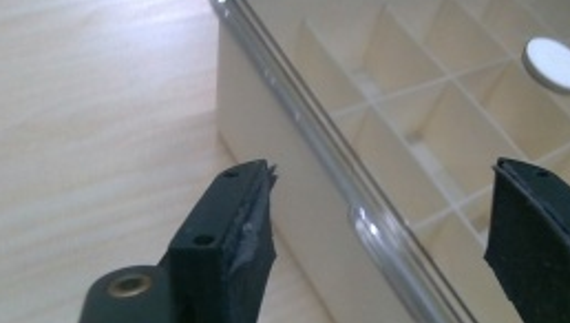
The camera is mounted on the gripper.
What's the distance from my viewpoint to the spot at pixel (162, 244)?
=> Around 21.6 cm
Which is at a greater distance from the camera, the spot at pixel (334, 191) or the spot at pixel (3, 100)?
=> The spot at pixel (3, 100)
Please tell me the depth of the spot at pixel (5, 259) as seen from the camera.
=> Around 20.0 cm
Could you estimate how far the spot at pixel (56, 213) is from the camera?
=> Around 21.5 cm
